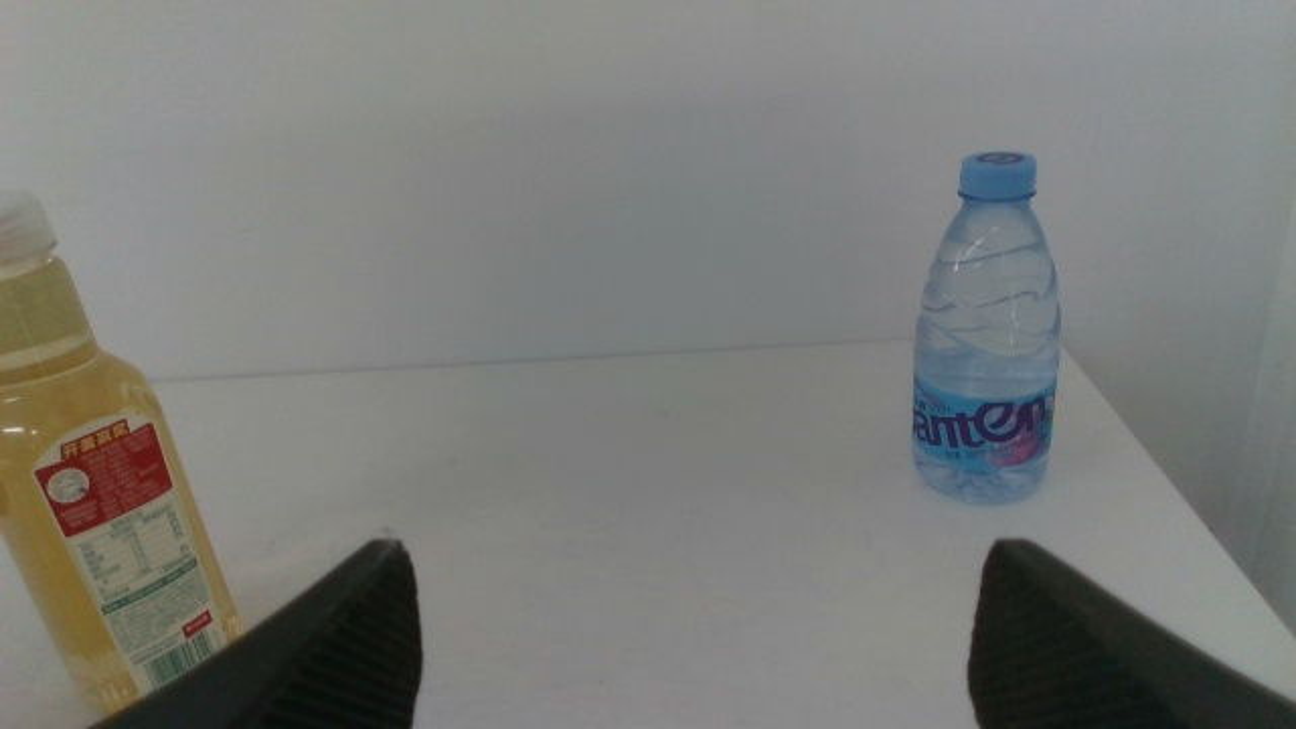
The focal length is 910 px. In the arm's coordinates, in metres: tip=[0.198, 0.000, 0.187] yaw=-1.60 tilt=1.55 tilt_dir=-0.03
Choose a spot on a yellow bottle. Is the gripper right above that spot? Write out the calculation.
Yellow bottle: at (92, 529)
Going straight down, the gripper lands: below the picture
Offset right in the picture ≈ -0.203 m
Offset up in the picture ≈ 0.167 m
Picture right, in the arm's axes = (cos(yaw), sin(yaw)) = (cos(-1.60), sin(-1.60)) = (-0.029, -1.000)
Picture up, in the arm's axes = (-sin(yaw), cos(yaw)) = (1.000, -0.029)
Move = offset right · picture right + offset up · picture up = -0.203 · (-0.029, -1.000) + 0.167 · (1.000, -0.029) = (0.173, 0.198) m
New position = tip + move = (0.198, 0.000) + (0.173, 0.198) = (0.371, 0.198) m
Distance to move = √(0.173² + 0.198²) = 0.263 m
Lined up (within 0.02 m)? 0.263 ≥ 0.02, so no
